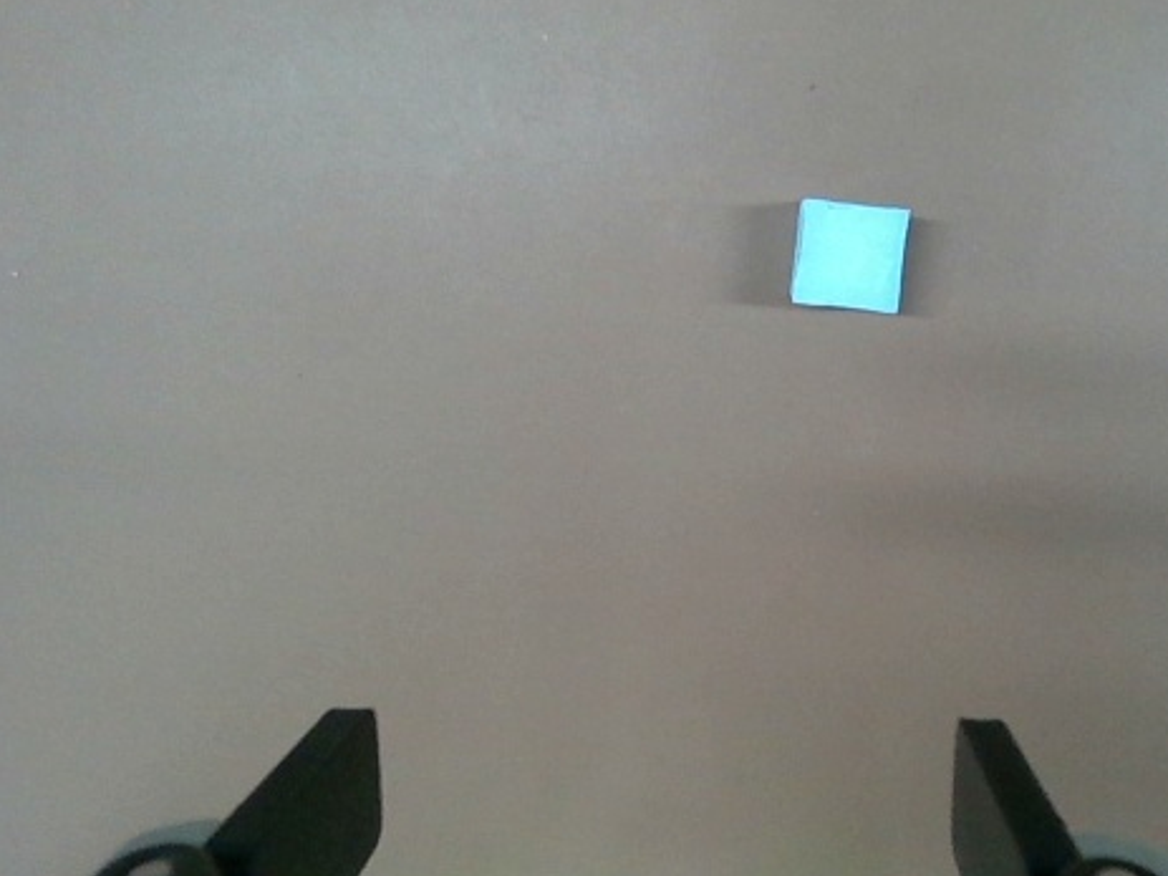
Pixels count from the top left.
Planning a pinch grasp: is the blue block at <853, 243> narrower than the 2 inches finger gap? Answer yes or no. no
